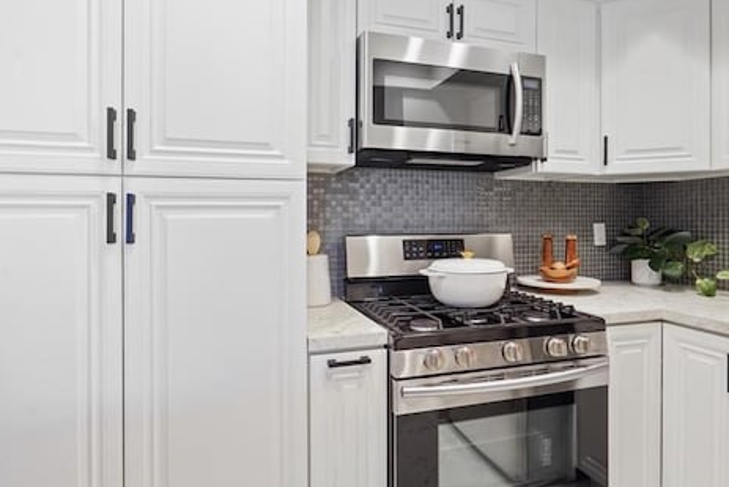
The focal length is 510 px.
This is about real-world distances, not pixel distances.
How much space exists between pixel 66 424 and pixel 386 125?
1290 mm

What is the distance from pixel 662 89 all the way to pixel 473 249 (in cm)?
107

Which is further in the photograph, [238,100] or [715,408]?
[715,408]

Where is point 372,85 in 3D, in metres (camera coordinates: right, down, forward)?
(0.03, -0.56, 1.79)

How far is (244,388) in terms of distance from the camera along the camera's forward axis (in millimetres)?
1424

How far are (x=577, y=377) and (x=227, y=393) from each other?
1.12m

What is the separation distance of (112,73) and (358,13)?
3.11 ft

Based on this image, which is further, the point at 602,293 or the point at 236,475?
the point at 602,293

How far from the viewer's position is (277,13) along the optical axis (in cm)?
142

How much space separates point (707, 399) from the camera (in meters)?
1.70

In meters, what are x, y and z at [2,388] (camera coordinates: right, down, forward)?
(-0.84, 0.33, 1.24)

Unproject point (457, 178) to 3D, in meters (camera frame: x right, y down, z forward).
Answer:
(0.44, -0.31, 2.37)

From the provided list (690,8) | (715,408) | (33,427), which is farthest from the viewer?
(690,8)

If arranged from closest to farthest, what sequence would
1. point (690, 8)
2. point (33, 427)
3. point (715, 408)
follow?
point (33, 427)
point (715, 408)
point (690, 8)

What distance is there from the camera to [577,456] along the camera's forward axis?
173 cm

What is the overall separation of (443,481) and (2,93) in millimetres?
1587

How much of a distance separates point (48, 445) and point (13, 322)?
0.31 meters

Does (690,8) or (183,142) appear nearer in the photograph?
(183,142)

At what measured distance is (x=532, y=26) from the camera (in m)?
2.10

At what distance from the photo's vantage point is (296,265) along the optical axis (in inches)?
57.7

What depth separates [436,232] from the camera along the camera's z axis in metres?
2.33

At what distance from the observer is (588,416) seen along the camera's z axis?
173 centimetres

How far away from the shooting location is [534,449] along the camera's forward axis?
1.70 meters
